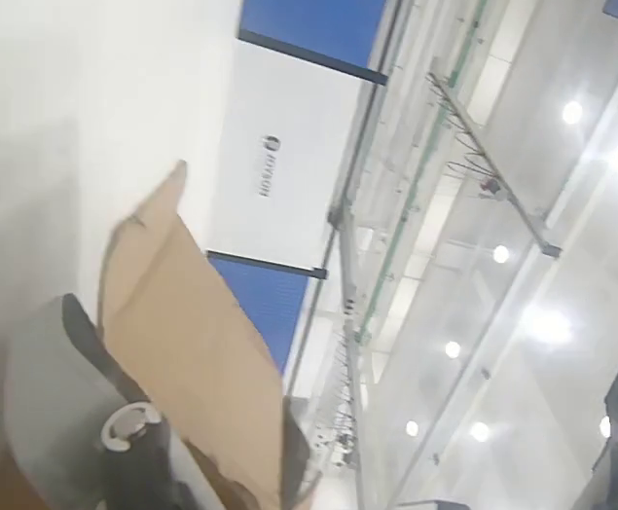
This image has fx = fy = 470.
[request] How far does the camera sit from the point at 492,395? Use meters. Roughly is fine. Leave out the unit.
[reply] 5.38
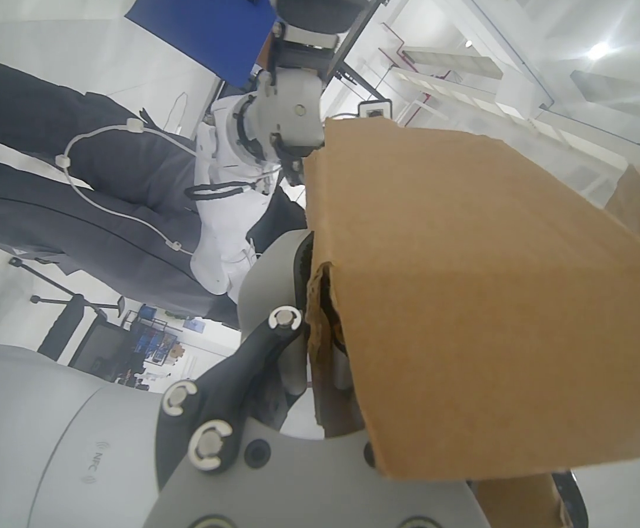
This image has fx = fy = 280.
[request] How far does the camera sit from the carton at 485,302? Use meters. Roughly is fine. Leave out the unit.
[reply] 0.07
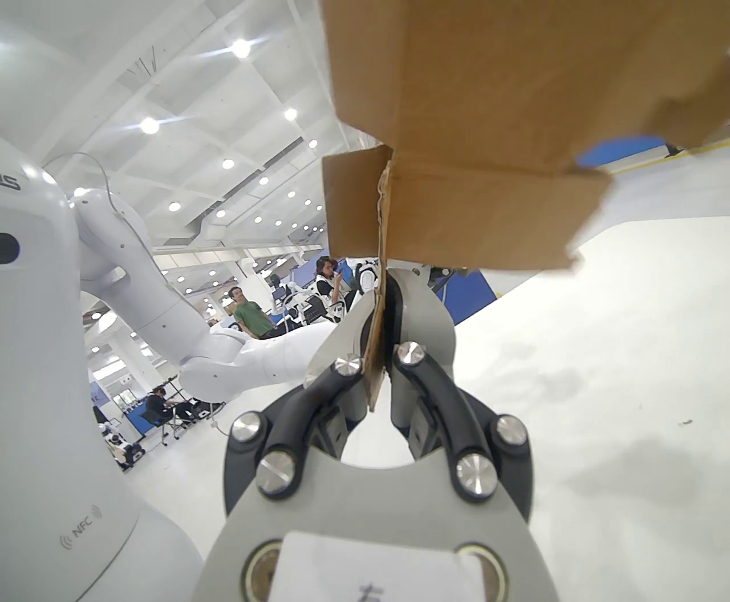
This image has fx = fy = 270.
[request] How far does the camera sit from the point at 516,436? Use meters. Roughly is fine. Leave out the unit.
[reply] 0.07
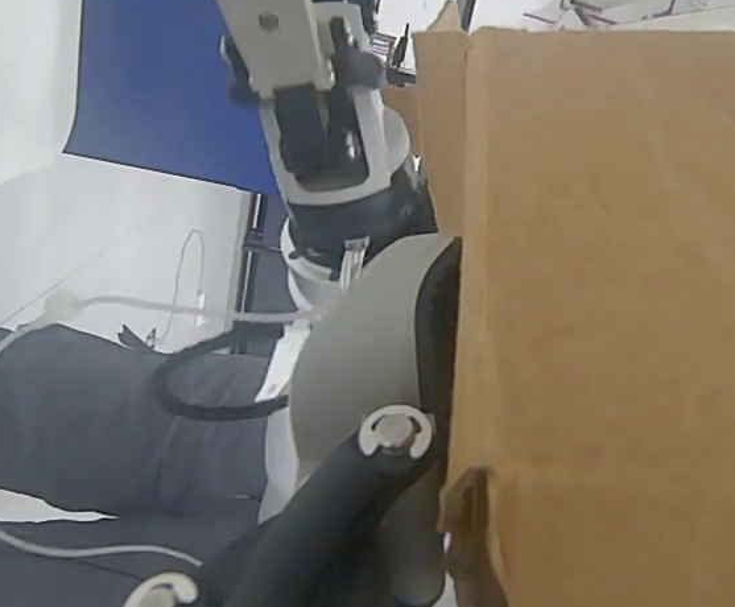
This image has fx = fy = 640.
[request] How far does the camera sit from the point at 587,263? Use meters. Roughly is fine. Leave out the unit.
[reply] 0.08
